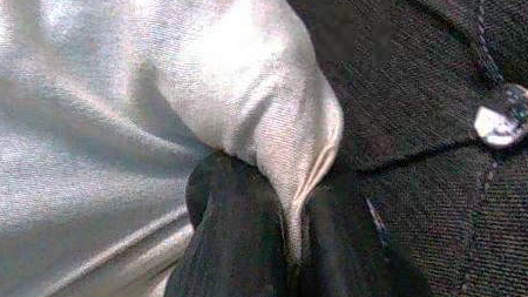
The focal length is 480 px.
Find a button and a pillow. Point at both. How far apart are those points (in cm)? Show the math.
Button: pixel (503, 114), depth ≈ 11.8 cm
Pillow: pixel (76, 96), depth ≈ 8.9 cm
Offset across the image ≈ 9.6 cm
Depth offset = 11.8 − 8.9 = 2.9 cm
Total distance = √(offset across the image² + depth offset²) = √(9.6² + 2.9²) = 10.0 cm
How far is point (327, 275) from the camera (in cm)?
6.3
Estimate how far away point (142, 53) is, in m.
0.09
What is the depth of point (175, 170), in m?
0.10
